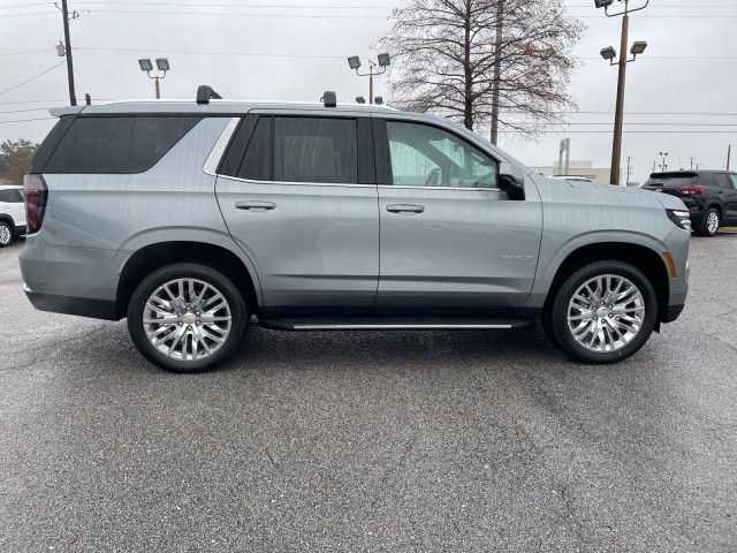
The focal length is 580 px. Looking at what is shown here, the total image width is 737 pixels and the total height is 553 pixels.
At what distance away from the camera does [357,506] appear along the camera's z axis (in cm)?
259

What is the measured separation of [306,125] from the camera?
14.4 ft

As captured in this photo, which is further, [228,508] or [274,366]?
[274,366]

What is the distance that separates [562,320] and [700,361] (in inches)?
51.4

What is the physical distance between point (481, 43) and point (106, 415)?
18.9 meters

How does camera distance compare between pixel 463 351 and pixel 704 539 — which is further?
pixel 463 351

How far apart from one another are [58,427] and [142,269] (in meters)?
1.33

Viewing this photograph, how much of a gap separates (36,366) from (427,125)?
3.61m

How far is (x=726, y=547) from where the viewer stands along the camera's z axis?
2299 millimetres

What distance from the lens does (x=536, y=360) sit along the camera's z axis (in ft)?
15.7

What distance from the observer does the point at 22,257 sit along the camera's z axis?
4.30 metres

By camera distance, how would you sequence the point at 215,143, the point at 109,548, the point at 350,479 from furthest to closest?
the point at 215,143 > the point at 350,479 > the point at 109,548

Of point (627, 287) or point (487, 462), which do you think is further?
point (627, 287)

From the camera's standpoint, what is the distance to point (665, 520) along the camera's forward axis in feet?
8.16

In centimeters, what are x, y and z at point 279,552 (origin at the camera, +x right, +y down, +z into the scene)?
(-35, 108, 227)

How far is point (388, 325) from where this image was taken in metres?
4.26

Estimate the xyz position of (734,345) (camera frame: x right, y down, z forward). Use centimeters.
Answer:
(329, 62, 523)

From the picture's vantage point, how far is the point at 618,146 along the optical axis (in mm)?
18141

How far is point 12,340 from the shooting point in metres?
5.42

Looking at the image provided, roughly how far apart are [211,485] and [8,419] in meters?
1.66

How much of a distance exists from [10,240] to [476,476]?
53.0ft

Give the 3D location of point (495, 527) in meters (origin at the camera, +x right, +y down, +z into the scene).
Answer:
(0.53, 1.05, 2.44)

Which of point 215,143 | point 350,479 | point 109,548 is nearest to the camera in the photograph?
point 109,548
